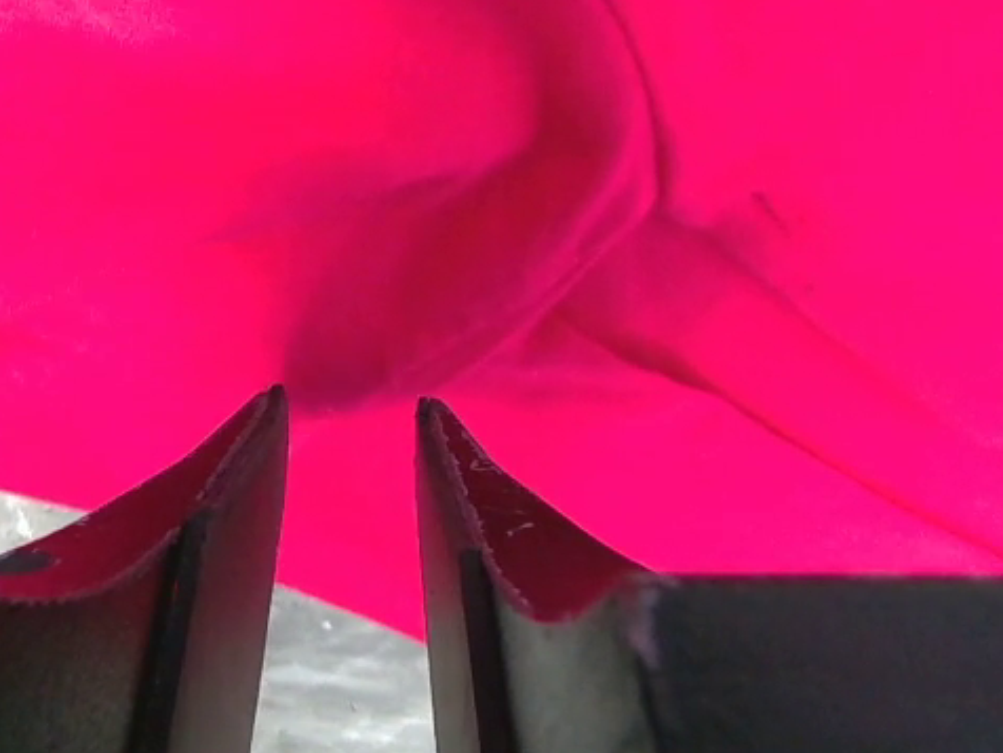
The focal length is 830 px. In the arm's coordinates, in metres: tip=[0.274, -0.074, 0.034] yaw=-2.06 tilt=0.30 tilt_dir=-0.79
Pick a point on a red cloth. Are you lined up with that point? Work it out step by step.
Red cloth: pixel (626, 129)
Where the gripper would land: (345, 354)
Error right in the image ≈ 0.047 m
Error up in the image ≈ 0.049 m
Image right, in the arm's axes = (cos(yaw), sin(yaw)) = (cos(-2.06), sin(-2.06)) = (-0.470, -0.883)
Image up, in the arm's axes = (-sin(yaw), cos(yaw)) = (0.883, -0.470)
Move = error right · image right + error up · image up = 0.047 · (-0.470, -0.883) + 0.049 · (0.883, -0.470) = (0.021, -0.065) m
Target = tip + move = (0.274, -0.074) + (0.021, -0.065) = (0.295, -0.139) m
Distance to move = √(0.021² + (-0.065)²) = 0.068 m
Lined up (within 0.02 m)? 0.068 ≥ 0.02, so no
